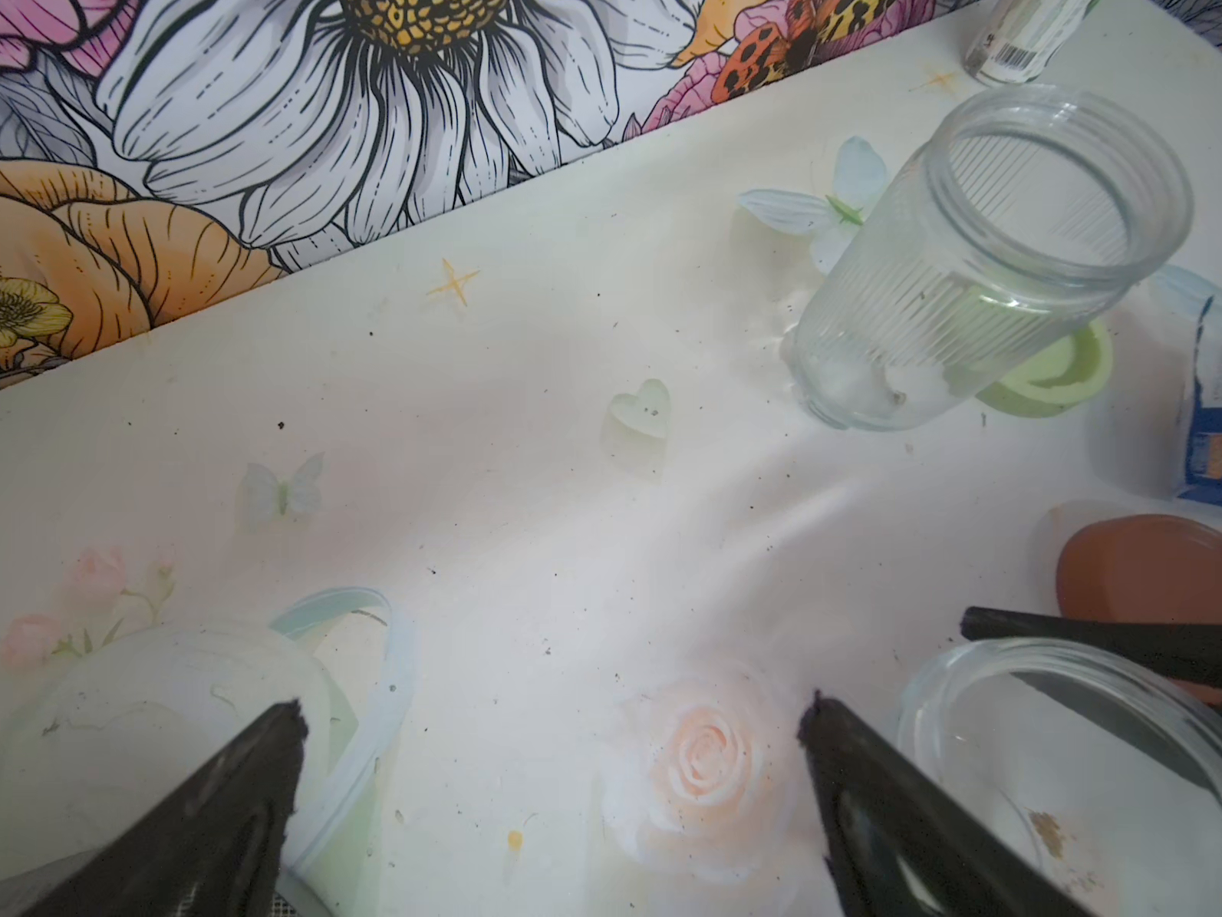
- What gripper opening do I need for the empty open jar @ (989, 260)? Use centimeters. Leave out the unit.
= 7.9
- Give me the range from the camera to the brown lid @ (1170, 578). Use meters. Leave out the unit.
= 0.234
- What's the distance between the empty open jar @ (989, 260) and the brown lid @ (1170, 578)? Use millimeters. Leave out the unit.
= 194
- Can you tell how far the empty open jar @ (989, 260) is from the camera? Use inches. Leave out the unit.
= 6.4
